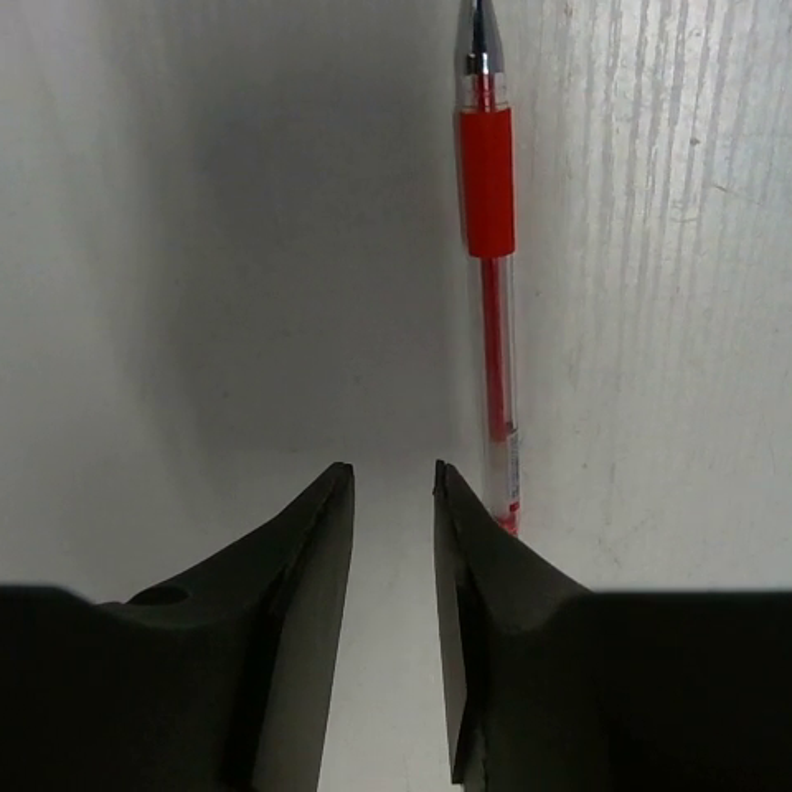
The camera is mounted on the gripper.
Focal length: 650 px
Would the hand remain short of the red pen following a 4 inches forward move along its axis? Yes or no?
No
Do I correct left or right to get aligned with the red pen?
right
